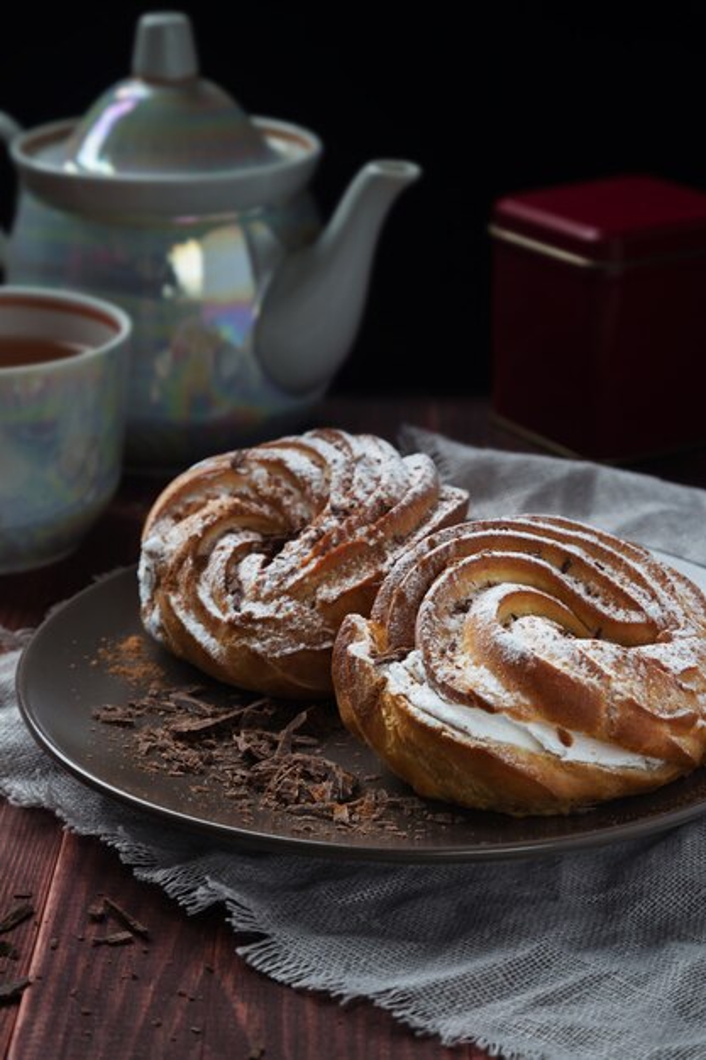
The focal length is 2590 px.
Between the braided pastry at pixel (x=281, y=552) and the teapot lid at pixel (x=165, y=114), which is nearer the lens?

braided pastry

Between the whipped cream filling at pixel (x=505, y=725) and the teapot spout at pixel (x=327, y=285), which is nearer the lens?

whipped cream filling

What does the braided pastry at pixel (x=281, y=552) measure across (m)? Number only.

0.09

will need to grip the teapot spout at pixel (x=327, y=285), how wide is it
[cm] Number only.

3

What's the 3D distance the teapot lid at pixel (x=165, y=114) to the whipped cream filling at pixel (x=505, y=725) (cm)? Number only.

35

